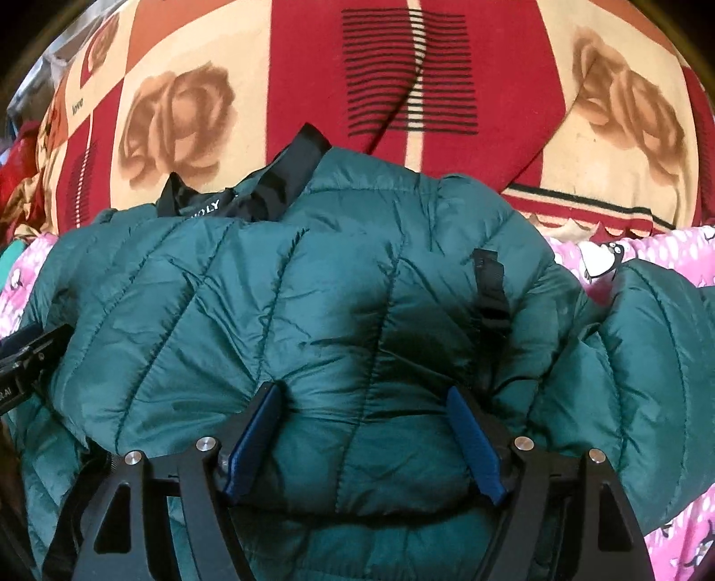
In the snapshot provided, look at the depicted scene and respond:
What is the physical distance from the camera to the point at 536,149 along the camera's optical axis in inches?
6.26

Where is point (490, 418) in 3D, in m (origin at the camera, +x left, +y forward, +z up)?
(-0.044, 0.081, -0.034)

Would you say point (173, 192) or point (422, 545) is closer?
point (422, 545)

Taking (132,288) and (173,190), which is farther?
(173,190)

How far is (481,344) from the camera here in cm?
11.1

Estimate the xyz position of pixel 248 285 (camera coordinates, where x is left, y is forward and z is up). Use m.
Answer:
(0.051, 0.119, 0.014)

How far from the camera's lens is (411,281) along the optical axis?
0.115 m

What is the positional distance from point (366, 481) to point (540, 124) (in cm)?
26.9

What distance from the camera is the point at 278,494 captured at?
0.079 m

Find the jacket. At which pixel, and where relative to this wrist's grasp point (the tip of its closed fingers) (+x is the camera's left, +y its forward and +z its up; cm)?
[313, 304], offset (2.0, -1.6, 4.2)

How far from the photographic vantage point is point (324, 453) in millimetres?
88

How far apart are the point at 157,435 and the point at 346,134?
0.740 ft

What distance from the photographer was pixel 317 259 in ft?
0.405

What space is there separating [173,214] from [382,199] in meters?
0.171

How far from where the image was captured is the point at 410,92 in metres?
0.161

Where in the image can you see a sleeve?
[648, 340]

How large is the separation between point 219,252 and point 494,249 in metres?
0.147

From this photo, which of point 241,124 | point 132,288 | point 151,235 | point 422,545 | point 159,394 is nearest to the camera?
point 422,545

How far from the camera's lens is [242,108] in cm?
17.8
